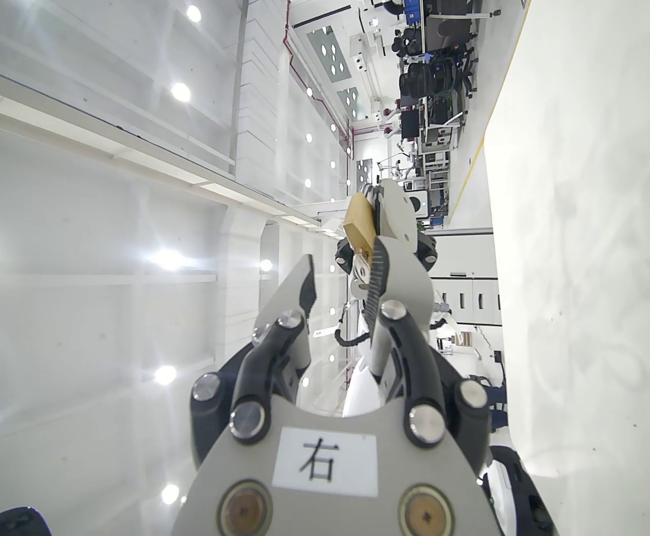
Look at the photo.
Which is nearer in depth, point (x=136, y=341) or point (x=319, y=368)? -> point (x=136, y=341)
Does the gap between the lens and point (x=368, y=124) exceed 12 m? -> nope
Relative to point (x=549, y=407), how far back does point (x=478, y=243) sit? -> 1.60 m
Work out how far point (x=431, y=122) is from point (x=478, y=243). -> 3.48 m
